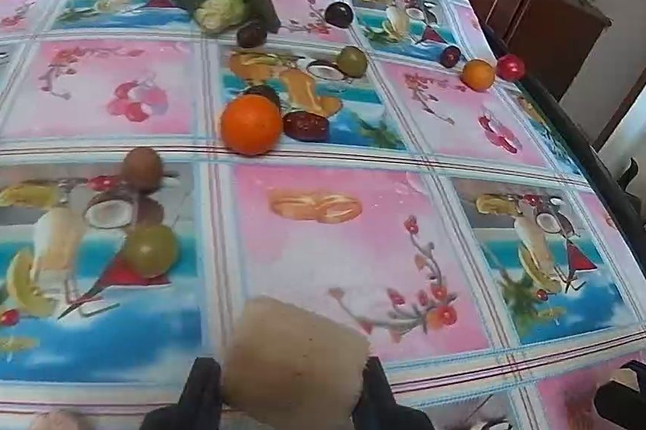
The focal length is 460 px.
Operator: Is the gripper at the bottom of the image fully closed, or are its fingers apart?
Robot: The gripper is partly open, with its fingers apart on either side of a pale piece.
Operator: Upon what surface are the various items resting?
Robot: They are resting on a surface covered with a colourful patterned cloth.
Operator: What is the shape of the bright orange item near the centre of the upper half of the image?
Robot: Round, roughly spherical
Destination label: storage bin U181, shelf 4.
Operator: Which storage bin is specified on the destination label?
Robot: The label specifies storage bin U181.
